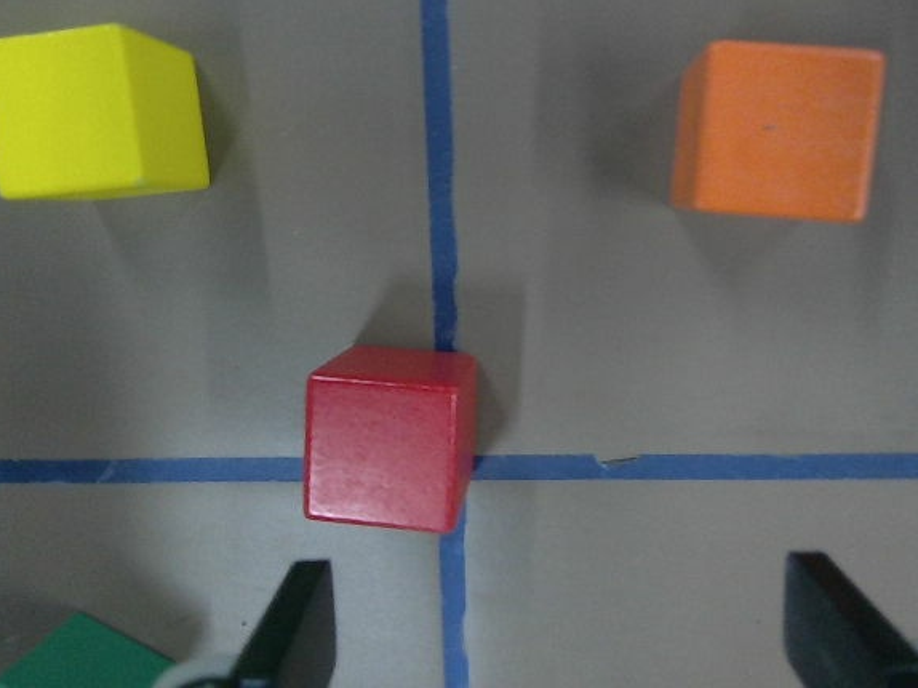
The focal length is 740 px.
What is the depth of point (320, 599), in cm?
13.6
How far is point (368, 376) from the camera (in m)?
0.237
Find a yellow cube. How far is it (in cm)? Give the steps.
Position in the image: (91, 108)
Edge pixels: (85, 28), (101, 197)
Size in the image = √((101 - 85)² + (197 - 28)²) = 170 px
True size ≈ 5.1 cm
Distance = focal length × true size / size in the image = 740 × 5.1 / 170 = 22.2 cm
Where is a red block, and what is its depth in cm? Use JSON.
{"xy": [391, 412], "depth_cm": 23.3}
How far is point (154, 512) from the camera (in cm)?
29.7
